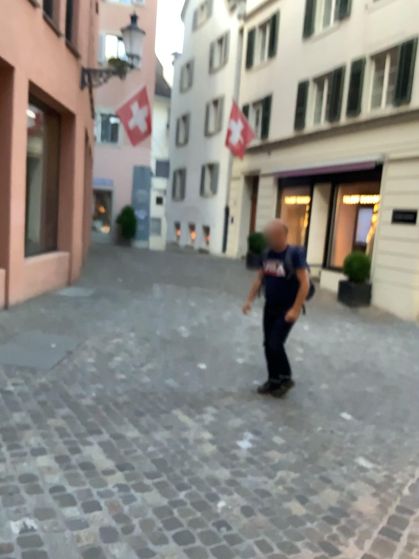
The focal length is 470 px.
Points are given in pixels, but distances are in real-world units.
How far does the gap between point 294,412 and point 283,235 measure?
5.09 ft

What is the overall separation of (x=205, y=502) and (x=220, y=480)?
0.88ft

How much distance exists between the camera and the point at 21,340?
4.59m

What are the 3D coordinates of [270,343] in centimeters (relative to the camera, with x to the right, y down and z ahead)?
(57, 64, 434)

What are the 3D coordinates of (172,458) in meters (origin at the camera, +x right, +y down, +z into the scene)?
(-0.22, 1.12, 2.85)

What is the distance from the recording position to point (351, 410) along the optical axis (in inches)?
176

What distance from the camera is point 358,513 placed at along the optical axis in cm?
258

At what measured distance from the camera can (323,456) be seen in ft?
10.8

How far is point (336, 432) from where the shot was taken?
3799 millimetres

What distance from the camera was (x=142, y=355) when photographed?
485cm

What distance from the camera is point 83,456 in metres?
2.70

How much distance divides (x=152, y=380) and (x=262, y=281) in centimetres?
133

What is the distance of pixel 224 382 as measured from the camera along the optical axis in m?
4.39

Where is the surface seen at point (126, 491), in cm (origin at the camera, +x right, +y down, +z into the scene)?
(-42, 111, 241)

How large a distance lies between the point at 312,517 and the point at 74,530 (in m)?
1.20

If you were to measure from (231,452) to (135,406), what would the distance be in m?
0.89

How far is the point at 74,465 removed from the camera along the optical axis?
2592 mm
